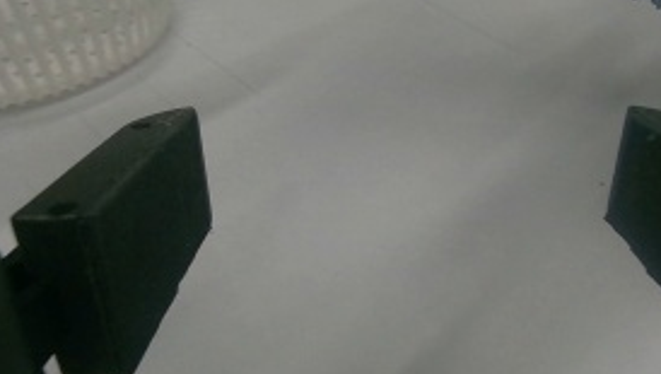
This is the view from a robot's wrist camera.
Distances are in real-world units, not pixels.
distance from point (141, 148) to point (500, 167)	165mm
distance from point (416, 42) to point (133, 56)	134mm
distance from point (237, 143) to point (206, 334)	80mm
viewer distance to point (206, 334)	167mm
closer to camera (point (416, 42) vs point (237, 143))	point (237, 143)
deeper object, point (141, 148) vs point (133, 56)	point (133, 56)
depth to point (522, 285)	180mm
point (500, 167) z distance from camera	215mm
